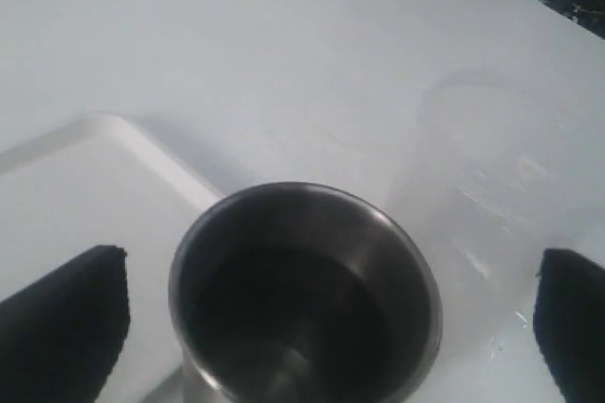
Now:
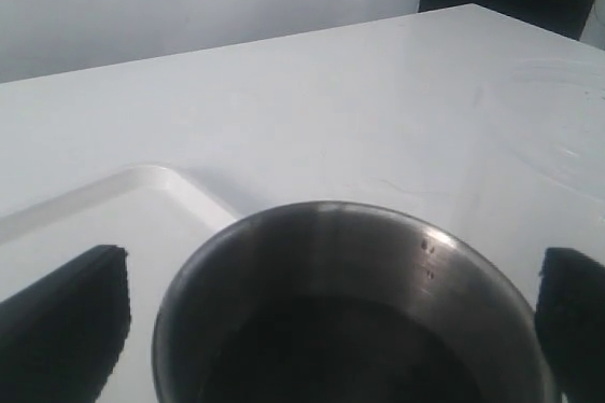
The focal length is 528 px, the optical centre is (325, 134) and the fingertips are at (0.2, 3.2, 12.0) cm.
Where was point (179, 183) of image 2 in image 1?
[133, 134]
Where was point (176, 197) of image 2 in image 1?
[130, 148]
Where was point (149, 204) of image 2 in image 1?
[104, 154]
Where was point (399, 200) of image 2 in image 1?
[342, 156]
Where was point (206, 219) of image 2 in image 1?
[160, 172]
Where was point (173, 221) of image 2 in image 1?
[129, 173]
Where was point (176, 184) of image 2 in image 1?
[129, 135]
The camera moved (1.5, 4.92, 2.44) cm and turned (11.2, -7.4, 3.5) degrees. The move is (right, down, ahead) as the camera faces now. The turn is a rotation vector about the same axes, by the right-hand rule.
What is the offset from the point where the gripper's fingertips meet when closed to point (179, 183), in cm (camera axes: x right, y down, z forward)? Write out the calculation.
In image 1: (133, 134)
Lens distortion: small
Without the rotation = (133, 134) rotated by (-11.2, 7.4, -3.5) degrees = (208, 246)
Parallax in y = 246 − 183 = 63 px
Pixels from centre = 246 − 134 = 112 px
Depth = (focal length × move down − pixels from centre × move ahead) / parallax = (528 × 4.92 − 112 × 2.44) / 63 = (2597.76 − 273.28) / 63 = 2324.48 / 63 = 36.9 cm
Right of the camera = (x − centre x) × depth / focal length = (179 − 325) × 36.9 / 528 = -10.2 cm
Down from the camera = (y − centre y) × depth / focal length = (183 − 134) × 36.9 / 528 = 3.4 cm
From the fingertips = (right, down, depth) − fingertips = (-10.2, 3.4, 36.9) − (0.2, 3.2, 12.0) = (-10.4, 0.2, 24.9) cm
Would the fingertips close on that exact spot? no
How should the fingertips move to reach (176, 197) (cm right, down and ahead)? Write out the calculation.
In image 1: (130, 148)
Lens distortion: small
Without the rotation = (130, 148) rotated by (-11.2, 7.4, -3.5) degrees = (205, 261)
Parallax in y = 261 − 197 = 64 px
Pixels from centre = 261 − 134 = 127 px
Depth = (focal length × move down − pixels from centre × move ahead) / parallax = (528 × 4.92 − 127 × 2.44) / 64 = (2597.76 − 309.88) / 64 = 2287.88 / 64 = 35.7 cm
Right of the camera = (x − centre x) × depth / focal length = (176 − 325) × 35.7 / 528 = -10.1 cm
Down from the camera = (y − centre y) × depth / focal length = (197 − 134) × 35.7 / 528 = 4.3 cm
From the fingertips = (right, down, depth) − fingertips = (-10.1, 4.3, 35.7) − (0.2, 3.2, 12.0) = (-10.3, 1.1, 23.7) cm
Would the fingertips close on that exact spot? no
